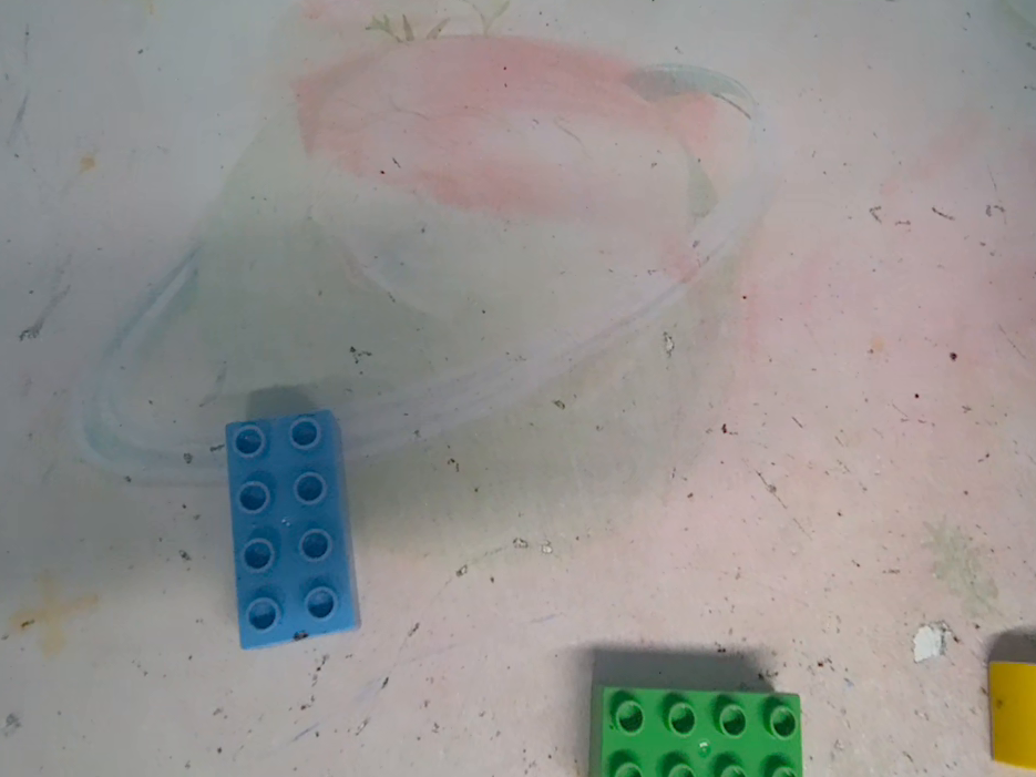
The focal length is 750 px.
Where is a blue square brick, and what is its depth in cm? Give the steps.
Location: (295, 593)
Opposite edges: (233, 534), (348, 523)
Apparent span = sqrt((348 - 233)^2 + (534 - 523)^2) = 116 px
True span: about 3.4 cm
Depth = focal length * true span / apparent span = 750 * 3.4 / 116 = 22.0 cm
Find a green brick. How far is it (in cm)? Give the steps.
Location: (687, 746)
Opposite edges: (595, 746), (802, 751)
Apparent span = sqrt((802 - 595)^2 + (751 - 746)^2) = 207 px
True span: about 6.4 cm
Depth = focal length * true span / apparent span = 750 * 6.4 / 207 = 23.2 cm
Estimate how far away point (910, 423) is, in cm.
28.7
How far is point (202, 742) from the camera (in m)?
0.222
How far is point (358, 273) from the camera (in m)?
0.267
